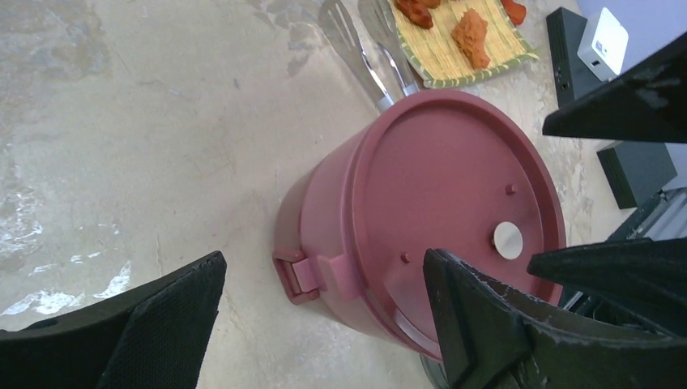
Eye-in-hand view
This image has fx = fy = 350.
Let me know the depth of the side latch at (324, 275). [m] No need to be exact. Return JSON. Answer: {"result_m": 0.16}
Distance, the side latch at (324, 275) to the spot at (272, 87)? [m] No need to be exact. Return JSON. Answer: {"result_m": 0.23}
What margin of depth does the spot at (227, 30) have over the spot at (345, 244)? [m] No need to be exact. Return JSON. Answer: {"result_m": 0.16}
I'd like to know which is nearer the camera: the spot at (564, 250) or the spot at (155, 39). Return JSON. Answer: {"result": "spot at (564, 250)"}
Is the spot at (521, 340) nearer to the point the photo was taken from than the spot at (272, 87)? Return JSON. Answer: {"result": true}
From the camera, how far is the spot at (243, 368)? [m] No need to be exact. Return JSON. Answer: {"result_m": 0.28}
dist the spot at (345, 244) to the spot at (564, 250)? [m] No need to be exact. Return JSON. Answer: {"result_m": 0.09}
